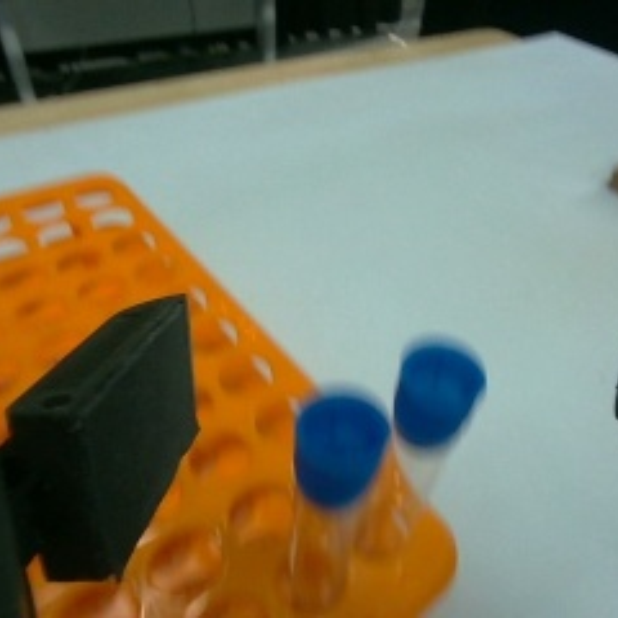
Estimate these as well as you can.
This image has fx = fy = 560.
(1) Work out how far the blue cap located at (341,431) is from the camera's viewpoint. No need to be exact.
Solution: 9 cm
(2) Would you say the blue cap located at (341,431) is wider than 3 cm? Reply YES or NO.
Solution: NO
